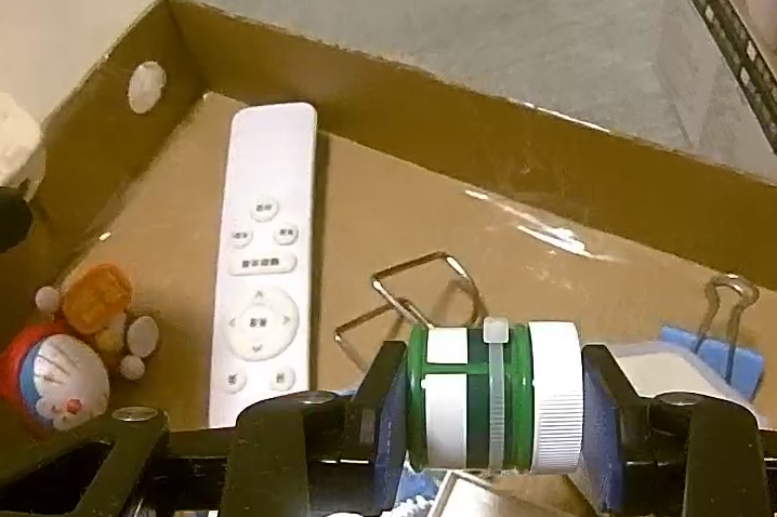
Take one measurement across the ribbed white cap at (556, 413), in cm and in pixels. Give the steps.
True size ≈ 2.5 cm
Edge pixels: (555, 321), (557, 472)
Size in the image = √((557 − 555)² + (472 − 321)²) = 151 px
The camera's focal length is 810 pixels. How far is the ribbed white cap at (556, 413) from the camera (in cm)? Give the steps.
Depth = focal length × true size ÷ size in the image = 810 × 2.5 ÷ 151 = 13.4 cm
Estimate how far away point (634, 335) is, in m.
0.302
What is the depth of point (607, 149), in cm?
28.8
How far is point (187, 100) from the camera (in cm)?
37.3
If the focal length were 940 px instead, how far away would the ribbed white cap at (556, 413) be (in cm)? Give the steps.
Depth = focal length × true size ÷ size in the image = 940 × 2.5 ÷ 151 = 15.6 cm
